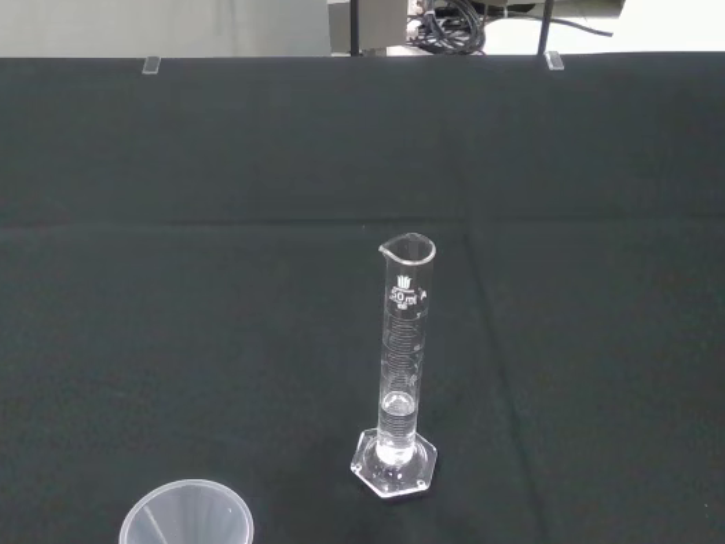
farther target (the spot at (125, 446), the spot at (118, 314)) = The spot at (118, 314).
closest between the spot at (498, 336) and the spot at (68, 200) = The spot at (498, 336).
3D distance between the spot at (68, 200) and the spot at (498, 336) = 0.44 meters.
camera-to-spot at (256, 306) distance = 0.71 meters.
